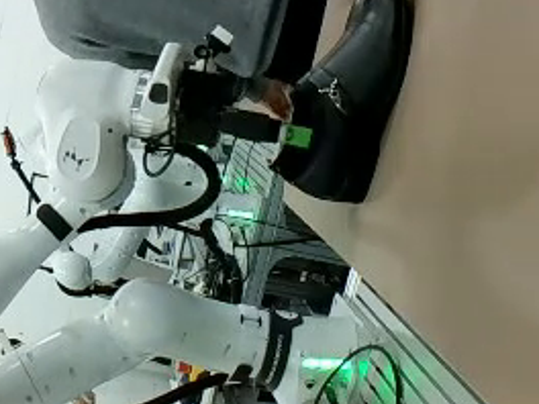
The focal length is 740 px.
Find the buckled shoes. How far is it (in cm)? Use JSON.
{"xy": [350, 96], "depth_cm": 80.7}
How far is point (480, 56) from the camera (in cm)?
61.8
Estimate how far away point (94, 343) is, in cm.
104.1
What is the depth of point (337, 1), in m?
1.183
